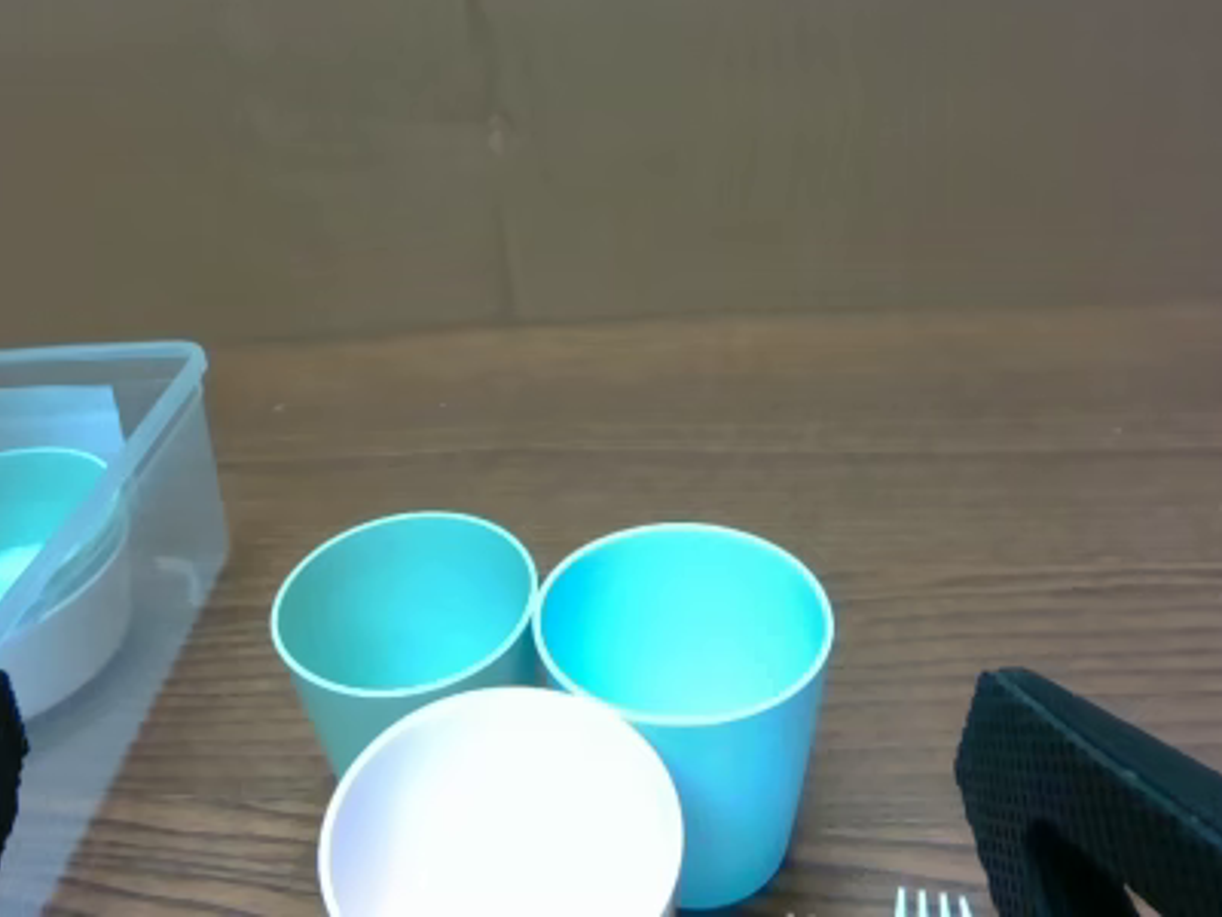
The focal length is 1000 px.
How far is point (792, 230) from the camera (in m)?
0.58
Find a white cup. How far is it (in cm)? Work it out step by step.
Location: (502, 808)
Edge pixels: (331, 802), (676, 802)
Size in the image = 676 - 331 = 345 px
Actual size ≈ 7.4 cm
Distance from the camera = focal length * actual size / size in the image = 1000 * 7.4 / 345 = 21.4 cm
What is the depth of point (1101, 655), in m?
0.34
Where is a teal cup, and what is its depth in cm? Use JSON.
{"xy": [685, 628], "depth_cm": 29.6}
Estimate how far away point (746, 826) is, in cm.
25.2
